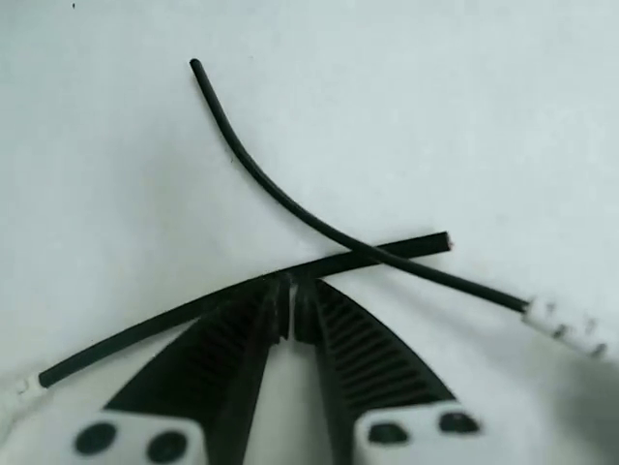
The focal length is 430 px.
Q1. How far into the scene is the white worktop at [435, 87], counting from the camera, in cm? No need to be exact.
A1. Depth: 13 cm.

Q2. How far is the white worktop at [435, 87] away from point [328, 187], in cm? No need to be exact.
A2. My estimate is 4 cm.

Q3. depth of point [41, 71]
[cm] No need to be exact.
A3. 17 cm, roughly.

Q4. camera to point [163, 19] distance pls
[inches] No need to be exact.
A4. Somewhere near 6 in.

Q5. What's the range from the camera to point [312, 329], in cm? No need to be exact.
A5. Looks like 12 cm.

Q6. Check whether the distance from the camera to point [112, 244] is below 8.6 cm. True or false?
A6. false

